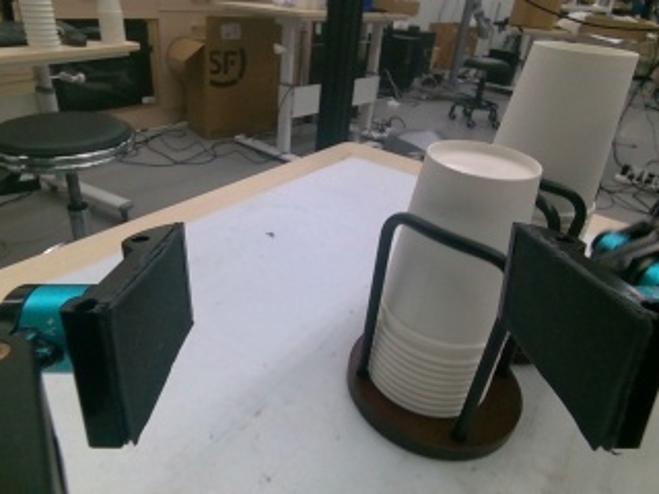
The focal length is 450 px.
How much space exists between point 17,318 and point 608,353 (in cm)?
10.0

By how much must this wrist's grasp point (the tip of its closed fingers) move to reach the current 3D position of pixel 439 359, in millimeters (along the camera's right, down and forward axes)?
(54, 52, 126)

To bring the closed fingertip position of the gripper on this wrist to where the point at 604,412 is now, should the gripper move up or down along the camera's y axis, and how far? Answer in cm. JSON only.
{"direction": "down", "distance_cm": 1.9}

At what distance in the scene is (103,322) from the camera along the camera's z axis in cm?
6.6

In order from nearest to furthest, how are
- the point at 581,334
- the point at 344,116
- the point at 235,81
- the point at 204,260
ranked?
1. the point at 581,334
2. the point at 204,260
3. the point at 344,116
4. the point at 235,81

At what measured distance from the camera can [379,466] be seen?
0.789ft

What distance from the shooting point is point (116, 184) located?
6.443ft

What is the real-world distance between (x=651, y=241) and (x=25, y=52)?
145.8 cm

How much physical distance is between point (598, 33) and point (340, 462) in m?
2.508

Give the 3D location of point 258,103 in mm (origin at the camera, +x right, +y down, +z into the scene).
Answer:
(-425, -852, 2642)

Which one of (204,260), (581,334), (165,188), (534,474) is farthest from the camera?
(165,188)

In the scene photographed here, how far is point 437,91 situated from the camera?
3.781 metres

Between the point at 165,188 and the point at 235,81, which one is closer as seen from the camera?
the point at 165,188

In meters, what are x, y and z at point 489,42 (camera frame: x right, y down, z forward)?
(1.428, -1.840, 4.070)

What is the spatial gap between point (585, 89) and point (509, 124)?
4.3cm

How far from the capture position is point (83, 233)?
3.682 ft

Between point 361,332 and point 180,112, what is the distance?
2.713 meters

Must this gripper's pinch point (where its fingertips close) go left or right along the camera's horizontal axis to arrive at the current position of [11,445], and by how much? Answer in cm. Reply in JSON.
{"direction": "left", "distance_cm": 3.8}

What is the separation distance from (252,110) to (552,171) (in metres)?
2.565

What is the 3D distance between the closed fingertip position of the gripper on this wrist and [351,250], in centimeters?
31.8

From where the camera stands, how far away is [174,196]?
1.918 metres

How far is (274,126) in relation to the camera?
277.4cm

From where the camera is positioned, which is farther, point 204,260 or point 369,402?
point 204,260

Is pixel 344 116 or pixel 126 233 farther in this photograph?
pixel 344 116

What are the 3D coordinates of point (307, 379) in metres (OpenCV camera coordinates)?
(-0.014, 0.085, 0.287)

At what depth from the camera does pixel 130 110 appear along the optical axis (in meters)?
2.501

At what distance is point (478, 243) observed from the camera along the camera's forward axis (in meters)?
0.193
